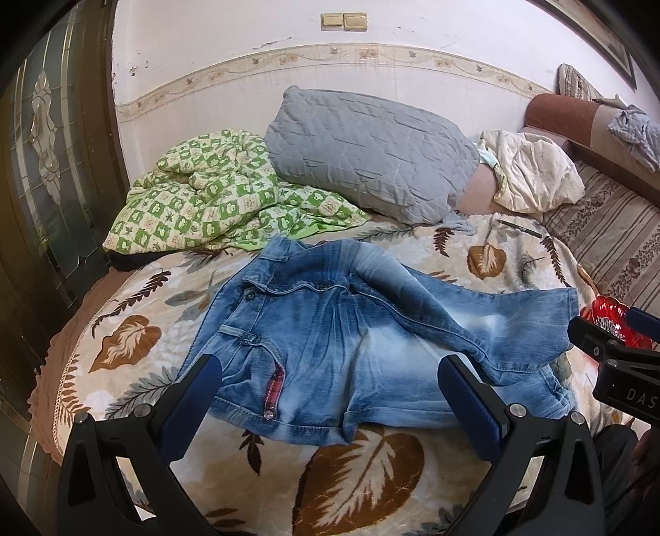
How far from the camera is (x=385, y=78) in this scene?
0.70m

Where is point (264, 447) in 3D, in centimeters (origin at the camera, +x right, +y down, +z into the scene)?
(-6.5, 16.5, 21.3)

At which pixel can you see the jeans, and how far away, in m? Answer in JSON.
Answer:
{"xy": [363, 338], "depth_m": 0.302}

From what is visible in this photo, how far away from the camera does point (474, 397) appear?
76 millimetres

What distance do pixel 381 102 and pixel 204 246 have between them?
620 millimetres

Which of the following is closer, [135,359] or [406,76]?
[135,359]

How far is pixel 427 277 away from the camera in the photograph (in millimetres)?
415

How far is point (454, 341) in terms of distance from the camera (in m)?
0.26

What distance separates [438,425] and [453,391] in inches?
5.97

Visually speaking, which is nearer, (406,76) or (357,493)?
(357,493)

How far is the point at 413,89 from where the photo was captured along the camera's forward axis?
2.345 feet

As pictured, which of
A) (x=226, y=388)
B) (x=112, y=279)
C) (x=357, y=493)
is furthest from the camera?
(x=112, y=279)

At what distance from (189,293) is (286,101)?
0.64 m

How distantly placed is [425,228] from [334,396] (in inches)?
18.23

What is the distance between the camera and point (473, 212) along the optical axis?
686 mm

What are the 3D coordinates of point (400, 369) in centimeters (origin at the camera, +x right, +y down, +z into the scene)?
(7.9, 9.4, 26.2)

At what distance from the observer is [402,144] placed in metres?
0.55

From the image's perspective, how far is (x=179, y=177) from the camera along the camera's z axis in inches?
23.14
